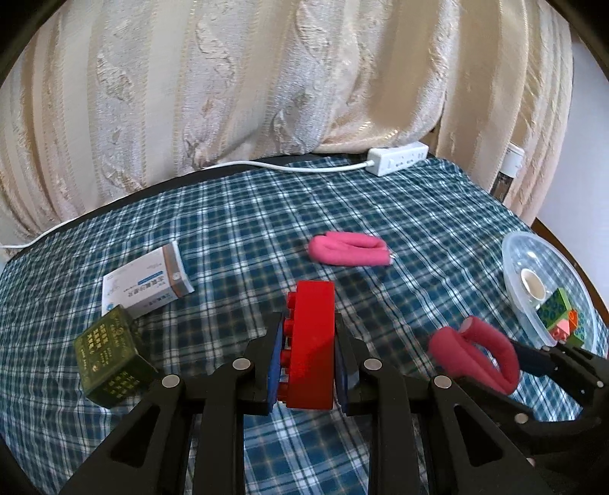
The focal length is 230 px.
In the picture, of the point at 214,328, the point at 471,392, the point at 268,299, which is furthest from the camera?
the point at 268,299

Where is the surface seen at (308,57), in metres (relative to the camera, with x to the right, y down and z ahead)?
(0.004, -0.273, 0.232)

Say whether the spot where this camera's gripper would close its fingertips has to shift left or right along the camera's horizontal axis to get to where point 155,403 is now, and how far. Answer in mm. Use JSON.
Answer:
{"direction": "left", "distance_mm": 49}

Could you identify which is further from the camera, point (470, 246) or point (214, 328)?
point (470, 246)

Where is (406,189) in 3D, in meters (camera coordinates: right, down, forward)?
(0.169, -0.115, 0.355)

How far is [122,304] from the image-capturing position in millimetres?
164

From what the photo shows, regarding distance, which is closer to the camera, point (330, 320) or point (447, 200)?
point (330, 320)

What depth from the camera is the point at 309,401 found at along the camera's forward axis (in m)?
0.085

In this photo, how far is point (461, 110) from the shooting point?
1.375ft

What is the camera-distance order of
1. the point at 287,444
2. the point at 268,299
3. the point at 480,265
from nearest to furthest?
the point at 287,444 → the point at 268,299 → the point at 480,265

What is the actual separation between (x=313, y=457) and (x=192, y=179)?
0.423 meters

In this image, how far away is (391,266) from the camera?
0.755 ft

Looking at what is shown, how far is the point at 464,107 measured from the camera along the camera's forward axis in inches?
16.08

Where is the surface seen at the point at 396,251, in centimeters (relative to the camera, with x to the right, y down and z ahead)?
(10.2, -0.8, 24.7)

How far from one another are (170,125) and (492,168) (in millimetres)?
736

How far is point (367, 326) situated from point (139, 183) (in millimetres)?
446

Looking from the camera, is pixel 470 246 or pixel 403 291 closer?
pixel 403 291

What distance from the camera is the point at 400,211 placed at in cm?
30.6

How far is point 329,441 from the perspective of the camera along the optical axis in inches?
4.73

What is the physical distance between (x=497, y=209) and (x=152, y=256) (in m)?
0.557

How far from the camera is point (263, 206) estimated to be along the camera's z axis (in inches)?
11.93

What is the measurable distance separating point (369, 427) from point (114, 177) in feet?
1.668

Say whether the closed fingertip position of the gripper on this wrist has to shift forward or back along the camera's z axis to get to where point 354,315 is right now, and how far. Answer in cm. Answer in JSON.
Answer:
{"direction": "forward", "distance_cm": 6.1}

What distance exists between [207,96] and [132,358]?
14.47 inches

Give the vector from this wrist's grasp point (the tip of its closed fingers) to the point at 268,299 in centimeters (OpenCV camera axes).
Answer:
(-3.3, 0.2, 7.2)

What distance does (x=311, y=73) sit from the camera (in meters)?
0.255

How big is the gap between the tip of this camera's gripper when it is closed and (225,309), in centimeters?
9.4
